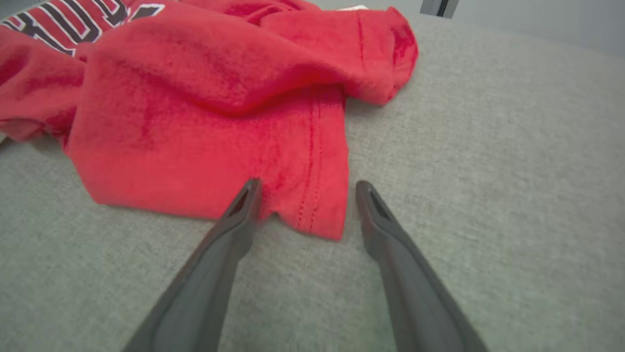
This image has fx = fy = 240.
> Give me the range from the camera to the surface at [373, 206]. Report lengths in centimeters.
8.8 cm
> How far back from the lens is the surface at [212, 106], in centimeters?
12.0 cm
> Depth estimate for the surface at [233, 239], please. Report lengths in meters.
0.077 m
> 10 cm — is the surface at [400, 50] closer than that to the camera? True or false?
false
